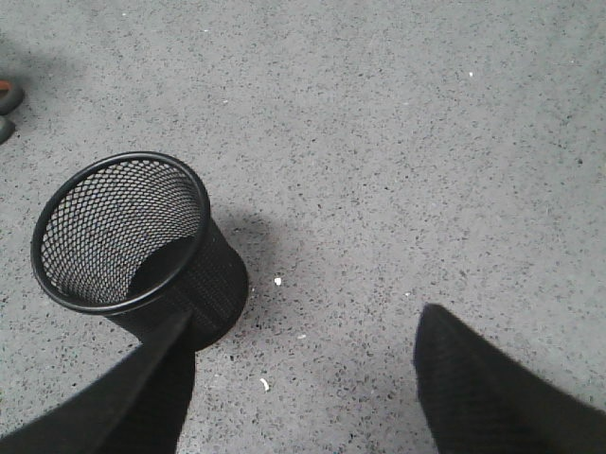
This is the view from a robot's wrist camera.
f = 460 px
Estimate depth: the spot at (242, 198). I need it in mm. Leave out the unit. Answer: 345
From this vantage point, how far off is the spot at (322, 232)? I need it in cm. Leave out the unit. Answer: 32.3
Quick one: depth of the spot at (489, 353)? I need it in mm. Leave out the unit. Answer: 88
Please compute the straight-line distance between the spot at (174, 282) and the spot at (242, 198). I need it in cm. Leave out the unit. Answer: 14.1
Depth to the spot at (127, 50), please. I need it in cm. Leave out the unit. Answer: 44.5
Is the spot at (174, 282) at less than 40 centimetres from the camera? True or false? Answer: true
